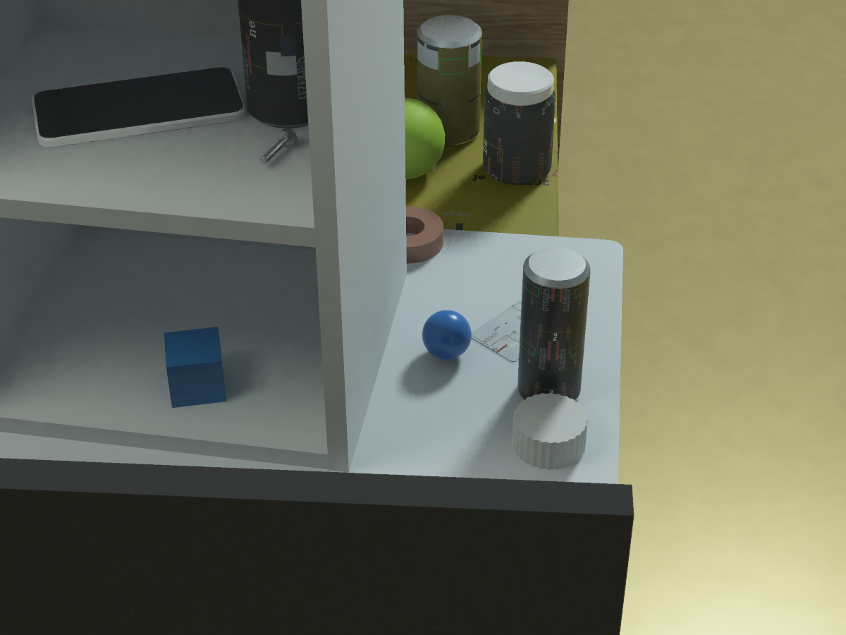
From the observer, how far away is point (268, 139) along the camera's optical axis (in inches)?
44.73

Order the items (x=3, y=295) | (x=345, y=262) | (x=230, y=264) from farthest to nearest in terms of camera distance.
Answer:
(x=230, y=264), (x=3, y=295), (x=345, y=262)

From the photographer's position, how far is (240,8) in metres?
1.102

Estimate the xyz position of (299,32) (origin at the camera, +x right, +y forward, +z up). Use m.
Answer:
(-0.090, 1.097, 0.209)

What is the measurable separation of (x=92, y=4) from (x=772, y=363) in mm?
1682

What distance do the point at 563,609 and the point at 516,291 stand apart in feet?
2.197

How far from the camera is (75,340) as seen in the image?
4.234ft

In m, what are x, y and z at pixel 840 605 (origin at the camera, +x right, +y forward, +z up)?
(0.617, 2.211, -0.426)

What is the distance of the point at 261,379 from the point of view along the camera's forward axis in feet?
4.100

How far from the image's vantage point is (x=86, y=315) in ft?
4.325

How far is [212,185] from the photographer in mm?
1086

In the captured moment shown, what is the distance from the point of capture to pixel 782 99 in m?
3.369

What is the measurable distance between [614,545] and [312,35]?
41.5cm

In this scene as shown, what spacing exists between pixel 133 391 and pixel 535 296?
1.126 ft

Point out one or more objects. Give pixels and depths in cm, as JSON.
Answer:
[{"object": "cap", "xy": [549, 431], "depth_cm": 118.0}, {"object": "ball", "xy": [446, 334], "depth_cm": 126.6}]

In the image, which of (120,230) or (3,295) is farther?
(120,230)

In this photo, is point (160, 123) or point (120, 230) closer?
point (160, 123)

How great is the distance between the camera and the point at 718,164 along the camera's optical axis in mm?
3157
